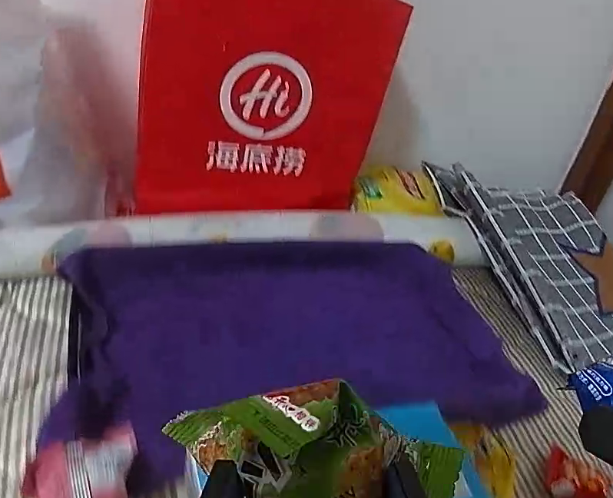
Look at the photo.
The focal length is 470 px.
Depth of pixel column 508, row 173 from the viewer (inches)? 27.7
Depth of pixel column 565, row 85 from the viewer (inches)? 24.4
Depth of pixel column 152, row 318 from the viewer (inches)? 14.1
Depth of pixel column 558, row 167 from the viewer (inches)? 28.3
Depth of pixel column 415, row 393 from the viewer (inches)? 13.6
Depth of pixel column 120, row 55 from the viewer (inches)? 17.5
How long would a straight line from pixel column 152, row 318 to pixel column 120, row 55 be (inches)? 11.3
